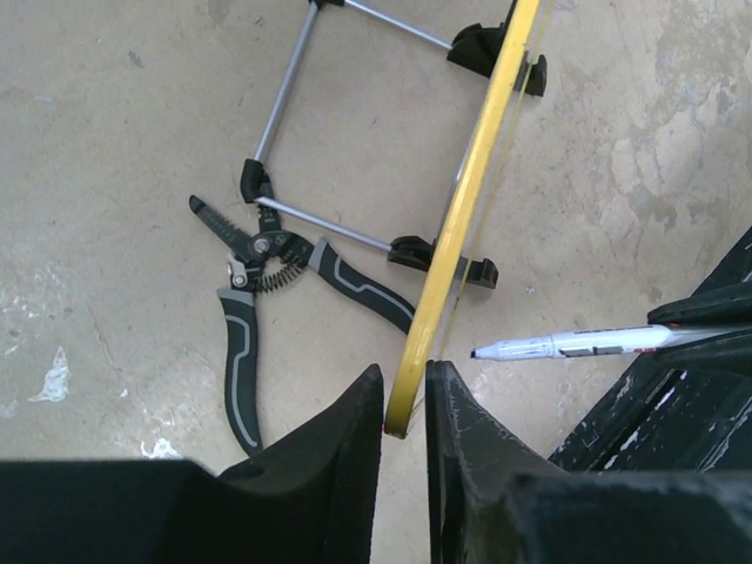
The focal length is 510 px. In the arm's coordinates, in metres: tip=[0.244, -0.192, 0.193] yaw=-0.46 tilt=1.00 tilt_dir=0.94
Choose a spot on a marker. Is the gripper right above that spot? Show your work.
Marker: pixel (633, 340)
Where the gripper would land: (351, 360)
Gap right in the picture ≈ 0.089 m
Gap up in the picture ≈ 0.010 m
Picture right, in the arm's axes = (cos(yaw), sin(yaw)) = (cos(-0.46), sin(-0.46)) = (0.896, -0.444)
Picture up, in the arm's axes = (-sin(yaw), cos(yaw)) = (0.444, 0.896)
Move = gap right × picture right + gap up × picture up = 0.089 × (0.896, -0.444) + 0.010 × (0.444, 0.896) = (0.084, -0.031) m
New position = tip + move = (0.244, -0.192) + (0.084, -0.031) = (0.328, -0.223) m
Distance to move = √(0.084² + (-0.031)²) = 0.090 m
Lined up (within 0.02 m)? 0.090 ≥ 0.02, so no
